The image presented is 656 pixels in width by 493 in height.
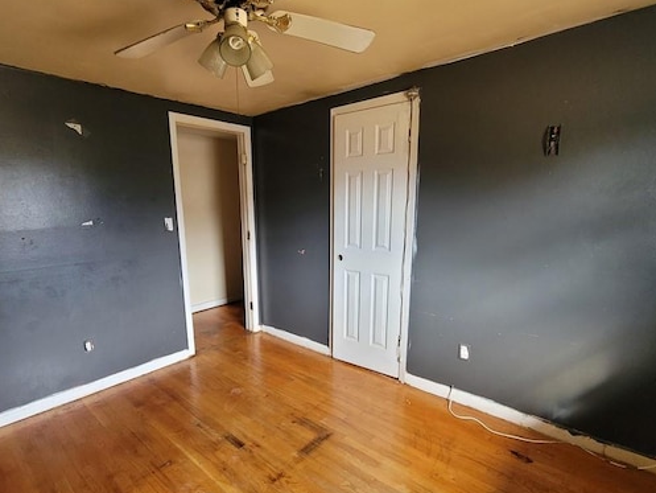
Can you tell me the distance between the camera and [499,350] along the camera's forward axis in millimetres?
2229

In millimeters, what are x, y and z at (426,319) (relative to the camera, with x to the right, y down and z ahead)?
(708, 540, 2507)

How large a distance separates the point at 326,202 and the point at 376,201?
20.0 inches

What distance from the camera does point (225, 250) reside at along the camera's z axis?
4738 millimetres

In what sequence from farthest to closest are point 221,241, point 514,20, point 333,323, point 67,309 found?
point 221,241 → point 333,323 → point 67,309 → point 514,20

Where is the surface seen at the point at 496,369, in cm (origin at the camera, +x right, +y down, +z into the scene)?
(108, 80, 224)

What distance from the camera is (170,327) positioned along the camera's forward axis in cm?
283

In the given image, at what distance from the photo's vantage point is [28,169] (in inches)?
80.0

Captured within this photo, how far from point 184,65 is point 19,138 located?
1147 mm

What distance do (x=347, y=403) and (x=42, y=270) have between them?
90.5 inches

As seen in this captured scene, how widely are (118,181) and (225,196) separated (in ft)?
7.33

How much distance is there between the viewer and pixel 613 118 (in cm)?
186

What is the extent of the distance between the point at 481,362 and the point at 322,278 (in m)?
1.42

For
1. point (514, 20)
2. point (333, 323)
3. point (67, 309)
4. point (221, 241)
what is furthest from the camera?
point (221, 241)

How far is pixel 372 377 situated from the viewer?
2716 millimetres

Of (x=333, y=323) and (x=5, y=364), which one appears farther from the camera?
(x=333, y=323)

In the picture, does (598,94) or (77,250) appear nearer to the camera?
(598,94)

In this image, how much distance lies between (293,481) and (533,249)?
185cm

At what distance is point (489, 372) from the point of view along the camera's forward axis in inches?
89.5

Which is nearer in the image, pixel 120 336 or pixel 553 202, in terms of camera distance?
pixel 553 202

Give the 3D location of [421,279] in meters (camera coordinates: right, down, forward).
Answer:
(0.66, 0.25, 2.51)

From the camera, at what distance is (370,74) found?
2.47m

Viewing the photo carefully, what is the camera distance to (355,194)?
2.77 meters
